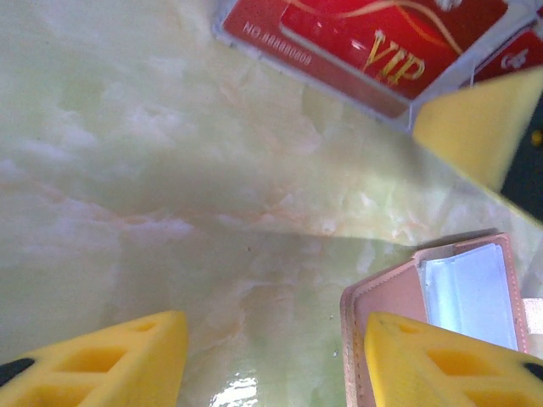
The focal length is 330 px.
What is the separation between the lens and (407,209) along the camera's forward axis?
155 millimetres

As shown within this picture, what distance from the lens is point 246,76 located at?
115 mm

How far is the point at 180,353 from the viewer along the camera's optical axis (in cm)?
8.8

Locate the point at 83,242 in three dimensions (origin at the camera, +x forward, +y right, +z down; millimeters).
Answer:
(85, -48, 10)

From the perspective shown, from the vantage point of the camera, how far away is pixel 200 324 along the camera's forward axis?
99 mm

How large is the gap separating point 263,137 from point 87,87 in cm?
5.5

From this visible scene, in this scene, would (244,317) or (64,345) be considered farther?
(244,317)

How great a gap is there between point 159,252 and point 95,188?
24 mm

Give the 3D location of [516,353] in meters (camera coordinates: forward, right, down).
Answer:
(0.067, 0.049, 0.030)

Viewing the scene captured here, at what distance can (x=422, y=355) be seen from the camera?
67 millimetres

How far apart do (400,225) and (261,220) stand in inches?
2.86

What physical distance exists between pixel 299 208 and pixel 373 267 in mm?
45

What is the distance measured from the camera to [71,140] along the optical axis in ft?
0.282

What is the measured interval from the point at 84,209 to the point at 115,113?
2.8 centimetres

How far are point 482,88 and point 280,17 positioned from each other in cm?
6.7

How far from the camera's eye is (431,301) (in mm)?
156

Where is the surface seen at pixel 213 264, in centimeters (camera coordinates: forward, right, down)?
(10.3, -1.8, 1.9)

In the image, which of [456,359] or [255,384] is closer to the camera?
[456,359]

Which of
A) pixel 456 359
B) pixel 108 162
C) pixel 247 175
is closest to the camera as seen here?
pixel 456 359

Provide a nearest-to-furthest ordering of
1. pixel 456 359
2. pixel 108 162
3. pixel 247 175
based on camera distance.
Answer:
pixel 456 359 → pixel 108 162 → pixel 247 175

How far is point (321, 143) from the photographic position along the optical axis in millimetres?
130

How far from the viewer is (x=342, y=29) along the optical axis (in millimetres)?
109
